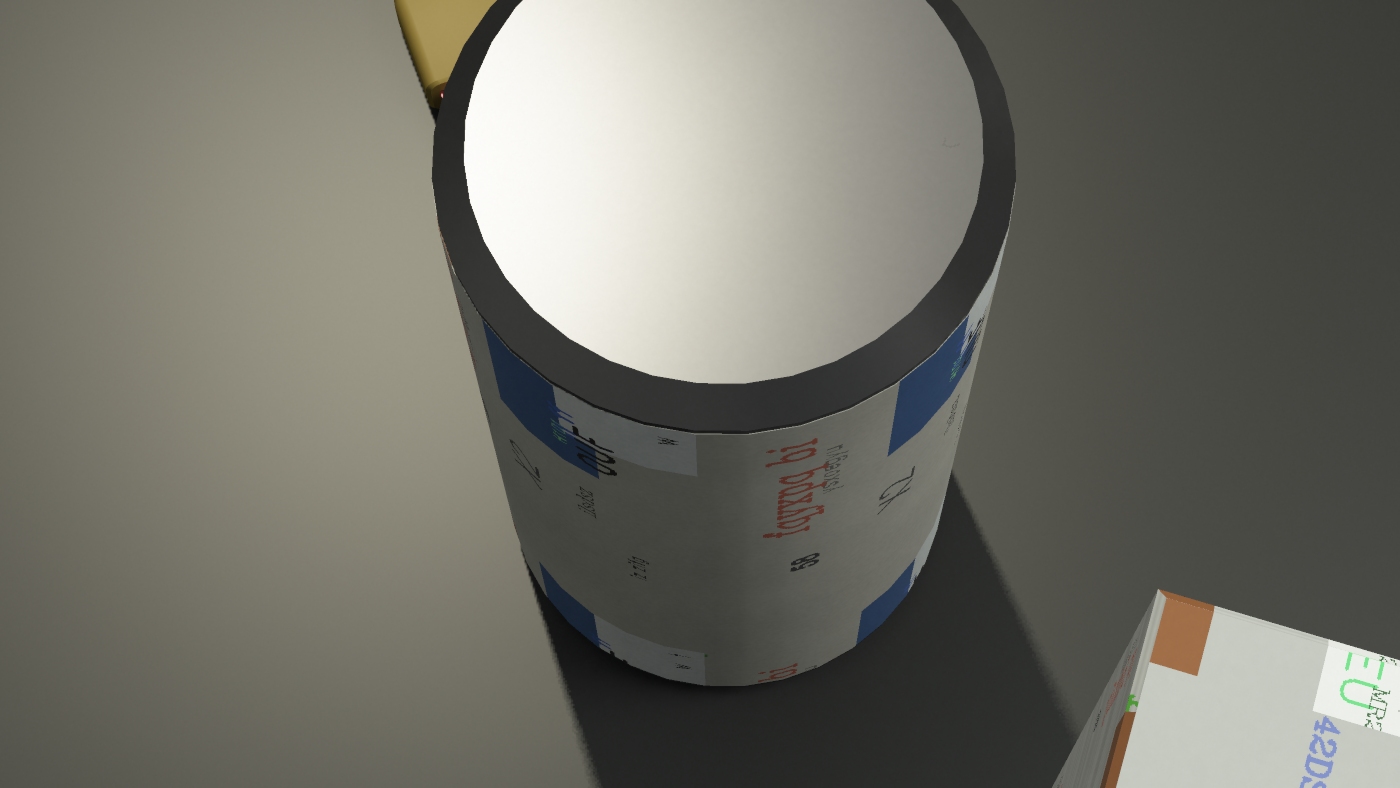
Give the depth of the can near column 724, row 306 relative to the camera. 29.2 cm
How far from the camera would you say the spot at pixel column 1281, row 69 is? 43.7 cm
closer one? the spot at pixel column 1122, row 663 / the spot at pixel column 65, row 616 the spot at pixel column 1122, row 663
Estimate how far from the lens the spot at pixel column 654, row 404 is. 29.0 cm
